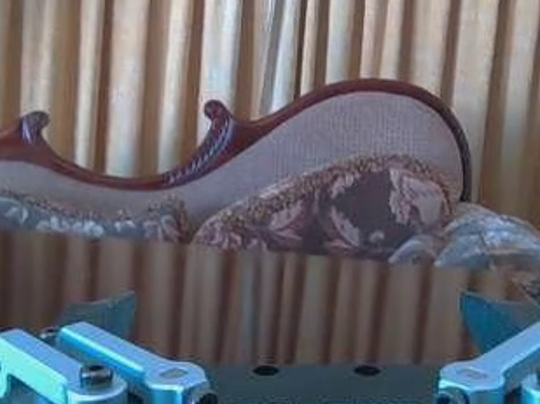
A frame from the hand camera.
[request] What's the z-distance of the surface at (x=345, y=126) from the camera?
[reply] 208.0 cm.
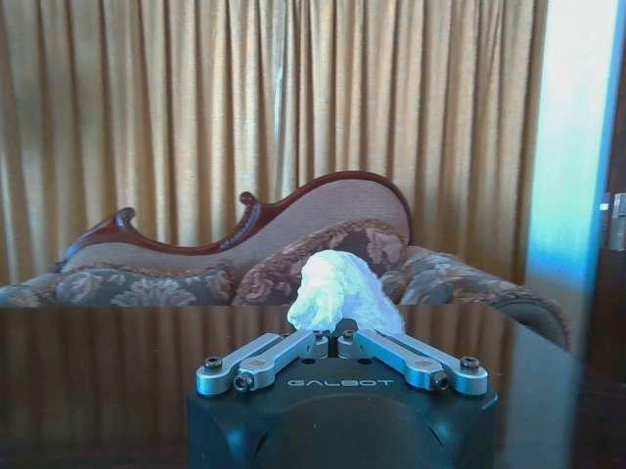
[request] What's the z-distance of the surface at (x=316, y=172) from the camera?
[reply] 238.7 cm.
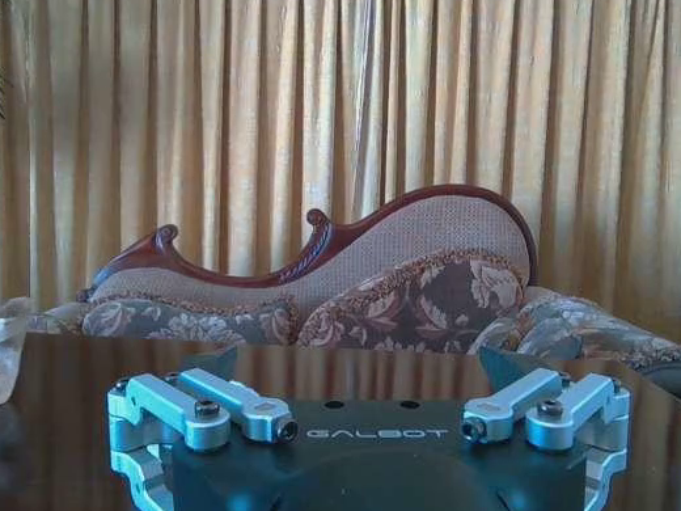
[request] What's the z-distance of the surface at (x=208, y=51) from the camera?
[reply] 235.9 cm.
